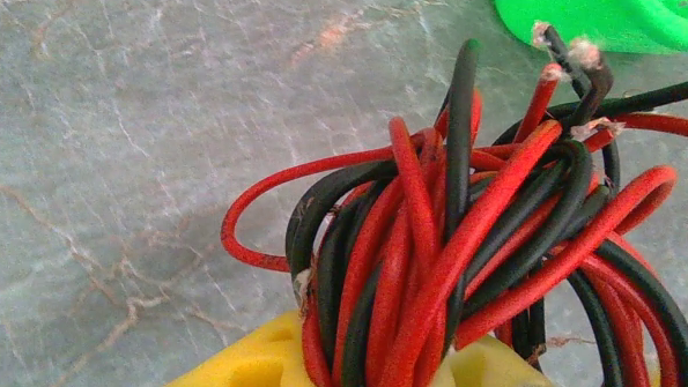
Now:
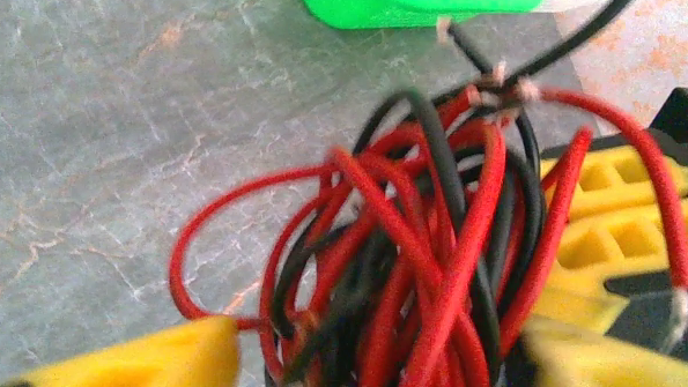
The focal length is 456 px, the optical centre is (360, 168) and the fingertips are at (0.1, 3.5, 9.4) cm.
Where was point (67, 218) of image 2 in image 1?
[177, 270]
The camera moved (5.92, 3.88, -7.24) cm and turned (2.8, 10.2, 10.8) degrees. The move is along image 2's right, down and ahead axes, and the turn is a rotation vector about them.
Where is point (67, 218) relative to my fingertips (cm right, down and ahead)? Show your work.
In image 1: (177, 270)
Lens distortion: small
Without the rotation = (177, 270) rotated by (-2.8, -10.2, -10.8) degrees = (99, 348)
Disparity in y = 348 - 218 = 130 px
Pixels from centre = 348 - 168 = 180 px
Depth = (focal length × move down - pixels from centre × move ahead) / disparity = (456 × 3.88 - 180 × (-7.24)) / 130 = (1769.28 - (-1303.2)) / 130 = 3072.48 / 130 = 23.6 cm
Right of the camera ≈ -15.4 cm
Down from the camera ≈ 2.6 cm
Offset = (right, down, depth) - fingertips = (-15.4, 2.6, 23.6) - (0.1, 3.5, 9.4) = (-15.5, -0.9, 14.2) cm
Between the fingers? no
